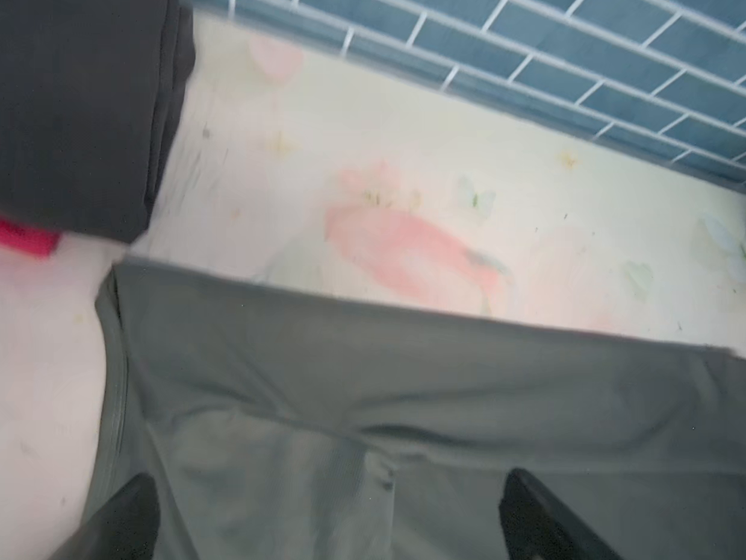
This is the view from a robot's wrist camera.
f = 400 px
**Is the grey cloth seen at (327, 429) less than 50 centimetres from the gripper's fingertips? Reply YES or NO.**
YES.

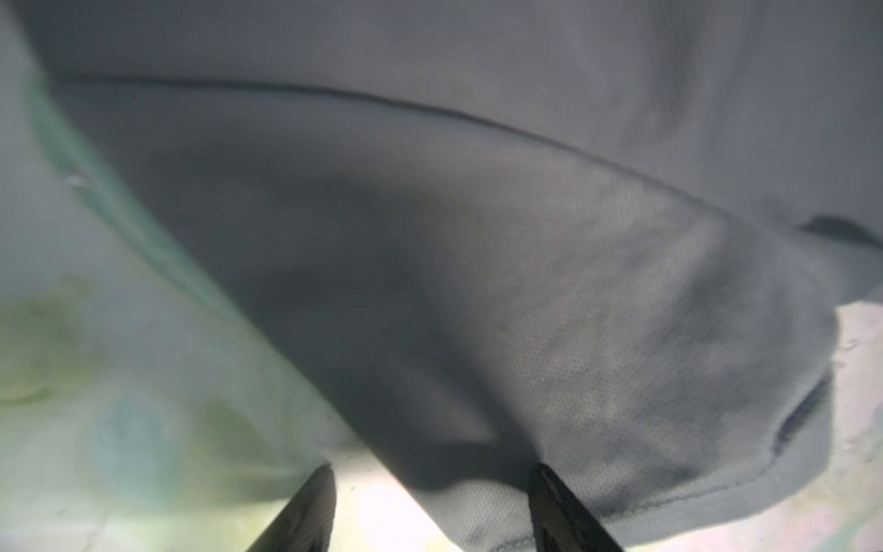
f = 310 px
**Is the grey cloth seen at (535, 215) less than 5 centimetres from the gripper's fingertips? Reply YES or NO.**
NO.

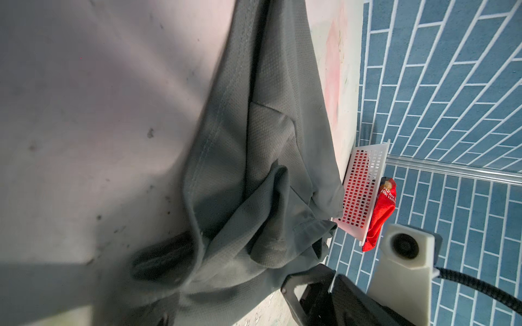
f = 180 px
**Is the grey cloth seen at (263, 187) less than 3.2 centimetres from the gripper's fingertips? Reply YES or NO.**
NO.

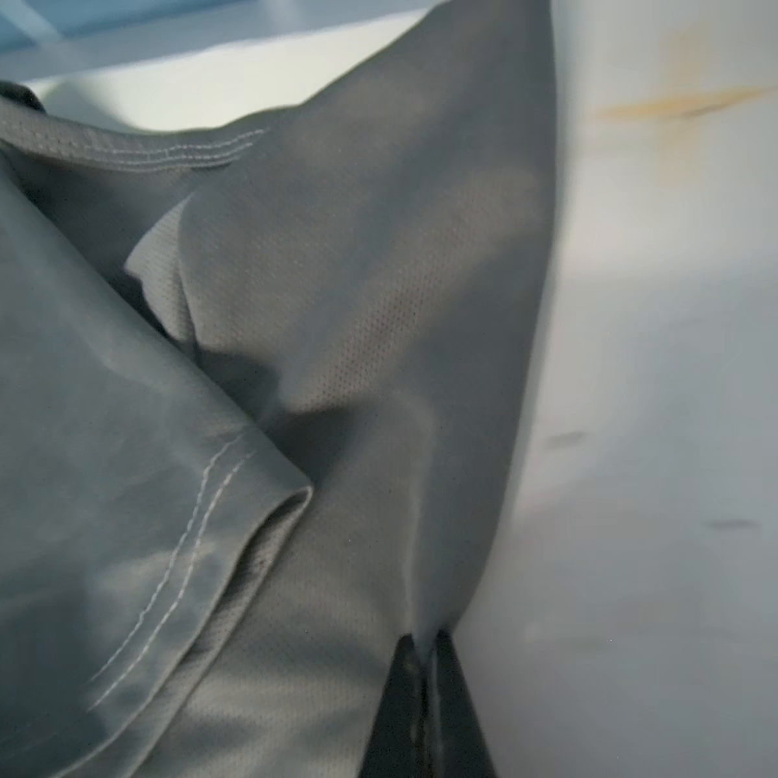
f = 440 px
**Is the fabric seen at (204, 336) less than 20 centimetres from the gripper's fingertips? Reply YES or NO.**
YES.

